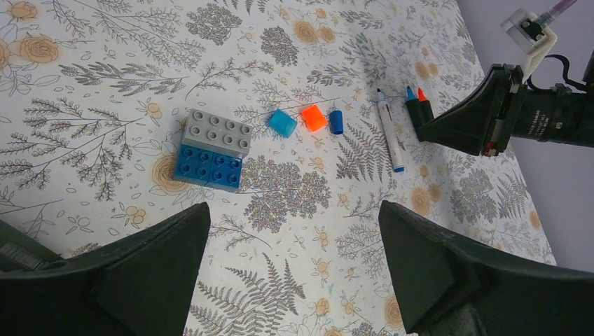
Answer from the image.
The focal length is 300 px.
Distance, please: fingertips to the blue-and-grey block @ x=213, y=148. Use cm. Tell me briefly.
17.5 cm from the fingertips.
